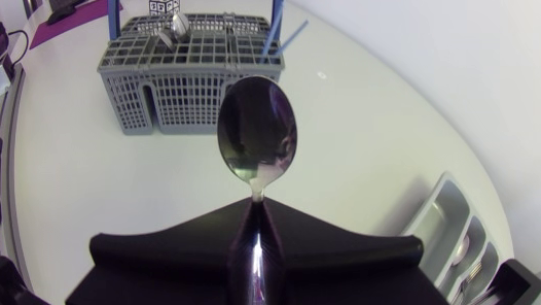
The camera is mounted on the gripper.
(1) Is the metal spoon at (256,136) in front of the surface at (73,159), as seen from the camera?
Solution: yep
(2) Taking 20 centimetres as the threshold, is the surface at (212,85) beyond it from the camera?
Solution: yep
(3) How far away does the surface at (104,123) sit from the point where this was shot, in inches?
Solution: 11.6 inches
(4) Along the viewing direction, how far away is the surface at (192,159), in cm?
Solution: 29.7 centimetres
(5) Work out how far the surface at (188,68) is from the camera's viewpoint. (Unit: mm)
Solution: 223 millimetres
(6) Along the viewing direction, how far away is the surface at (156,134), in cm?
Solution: 30.6 centimetres
